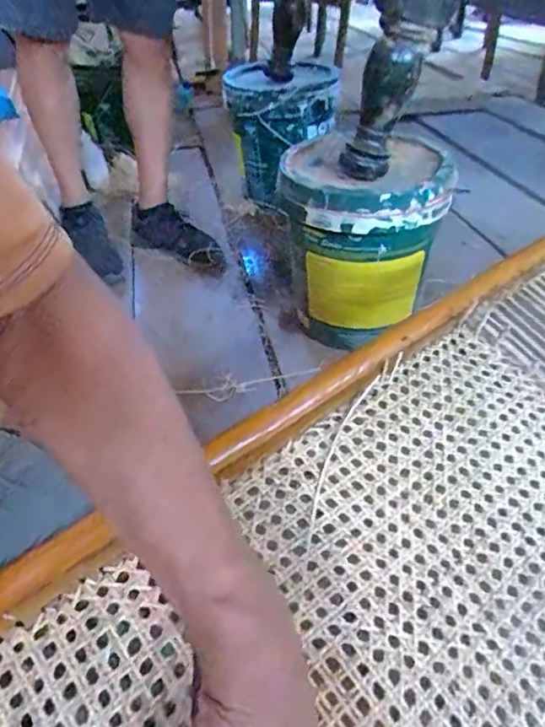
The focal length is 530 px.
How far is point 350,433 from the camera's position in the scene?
41.4 centimetres

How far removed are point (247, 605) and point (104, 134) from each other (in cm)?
171.8

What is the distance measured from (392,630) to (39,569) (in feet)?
0.741

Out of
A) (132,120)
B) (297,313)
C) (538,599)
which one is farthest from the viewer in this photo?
(132,120)

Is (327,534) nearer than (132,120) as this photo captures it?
Yes

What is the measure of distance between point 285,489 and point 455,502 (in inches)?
5.04

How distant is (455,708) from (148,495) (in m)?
0.227

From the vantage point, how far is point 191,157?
68.73 inches

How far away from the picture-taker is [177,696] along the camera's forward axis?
0.292 meters

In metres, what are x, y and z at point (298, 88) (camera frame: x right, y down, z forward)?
(0.062, -0.660, 1.261)

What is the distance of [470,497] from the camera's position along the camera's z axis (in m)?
0.394

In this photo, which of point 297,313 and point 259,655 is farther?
point 297,313

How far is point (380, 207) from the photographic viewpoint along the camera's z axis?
0.809 meters

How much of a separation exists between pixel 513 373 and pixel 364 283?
465mm

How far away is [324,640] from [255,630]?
0.402ft

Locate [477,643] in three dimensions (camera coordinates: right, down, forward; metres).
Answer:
(0.130, 0.178, 0.333)

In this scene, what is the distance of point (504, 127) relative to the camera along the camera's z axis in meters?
2.463

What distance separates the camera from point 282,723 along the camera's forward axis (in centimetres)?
20.6

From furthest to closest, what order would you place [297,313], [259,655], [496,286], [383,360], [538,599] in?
[297,313], [496,286], [383,360], [538,599], [259,655]

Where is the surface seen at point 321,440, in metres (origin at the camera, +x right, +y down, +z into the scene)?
(0.038, 0.060, 0.406)

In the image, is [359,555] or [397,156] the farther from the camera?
[397,156]

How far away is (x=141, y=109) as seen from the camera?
1312mm

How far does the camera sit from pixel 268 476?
38.4 cm
